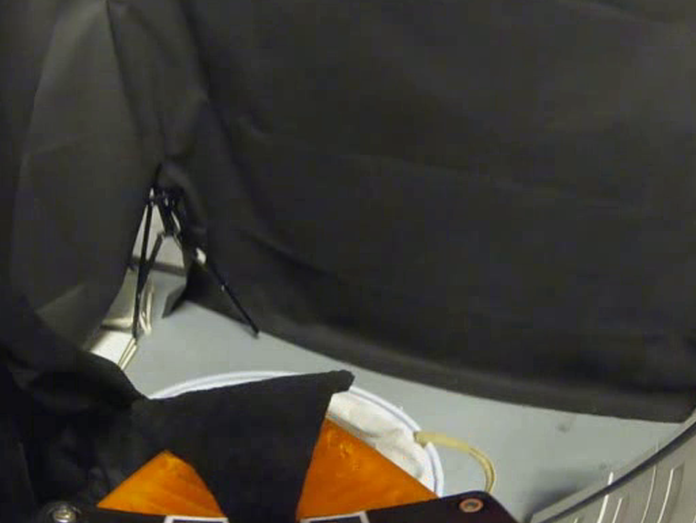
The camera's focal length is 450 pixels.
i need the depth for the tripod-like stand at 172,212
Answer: 99.1 centimeters
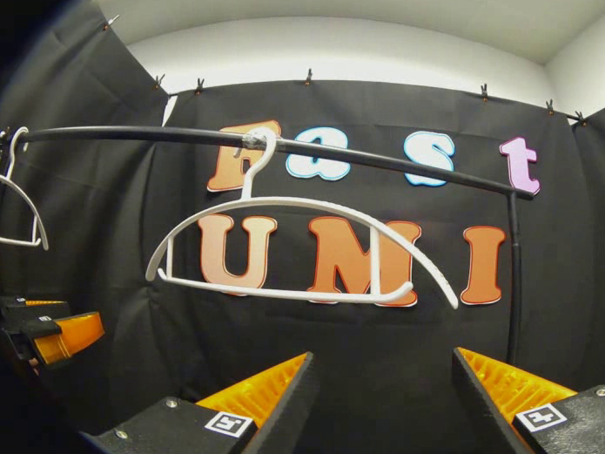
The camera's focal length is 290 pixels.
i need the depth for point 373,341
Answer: 84.3 centimeters
